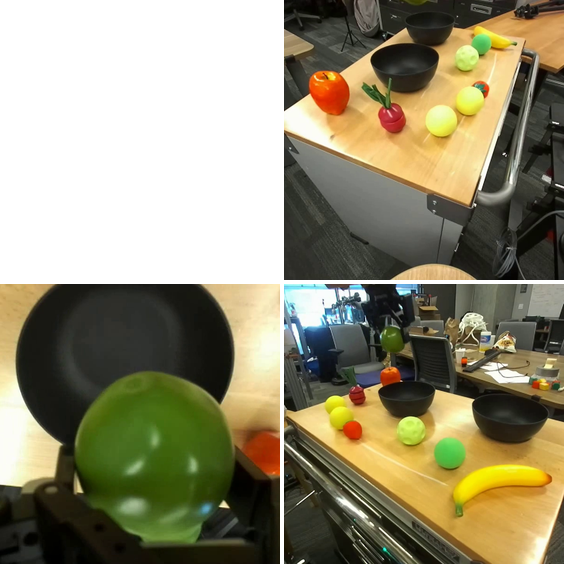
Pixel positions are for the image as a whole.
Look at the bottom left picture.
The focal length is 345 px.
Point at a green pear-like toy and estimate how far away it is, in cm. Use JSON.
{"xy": [154, 443], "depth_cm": 12.2}
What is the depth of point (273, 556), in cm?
7.9
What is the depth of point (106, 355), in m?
0.329
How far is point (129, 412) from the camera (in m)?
0.127
